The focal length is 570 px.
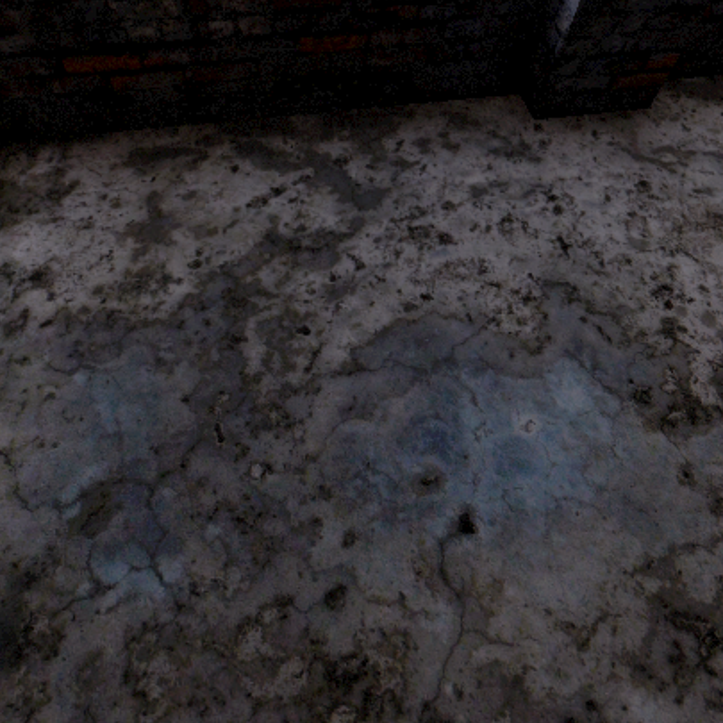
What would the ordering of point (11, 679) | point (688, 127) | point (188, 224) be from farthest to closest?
1. point (688, 127)
2. point (188, 224)
3. point (11, 679)

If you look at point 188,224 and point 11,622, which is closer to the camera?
point 11,622

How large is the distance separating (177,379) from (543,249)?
59.7 inches

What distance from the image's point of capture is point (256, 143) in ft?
8.27

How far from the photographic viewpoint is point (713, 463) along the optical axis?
1.95 metres

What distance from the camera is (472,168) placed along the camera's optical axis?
253 cm

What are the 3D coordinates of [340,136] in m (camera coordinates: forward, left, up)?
(2.58, 0.10, 1.05)

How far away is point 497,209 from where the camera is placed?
2422 millimetres

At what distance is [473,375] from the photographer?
6.67 feet

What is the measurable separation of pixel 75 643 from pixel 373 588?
820 millimetres

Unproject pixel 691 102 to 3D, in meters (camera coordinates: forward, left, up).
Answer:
(2.86, -1.64, 1.30)

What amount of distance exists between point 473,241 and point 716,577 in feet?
4.49

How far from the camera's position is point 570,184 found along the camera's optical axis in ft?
8.28

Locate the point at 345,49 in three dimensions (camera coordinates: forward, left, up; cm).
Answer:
(239, 7, 137)

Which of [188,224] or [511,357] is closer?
[511,357]

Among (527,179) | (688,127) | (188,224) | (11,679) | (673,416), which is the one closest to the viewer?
(11,679)

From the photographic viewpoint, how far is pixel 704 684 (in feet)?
5.40

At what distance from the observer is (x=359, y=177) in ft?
8.07

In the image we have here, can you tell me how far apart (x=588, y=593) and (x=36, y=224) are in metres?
2.36

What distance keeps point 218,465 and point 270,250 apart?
2.89 ft

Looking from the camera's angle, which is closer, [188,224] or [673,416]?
[673,416]

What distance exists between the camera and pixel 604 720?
62.4 inches

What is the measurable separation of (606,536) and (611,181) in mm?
1566
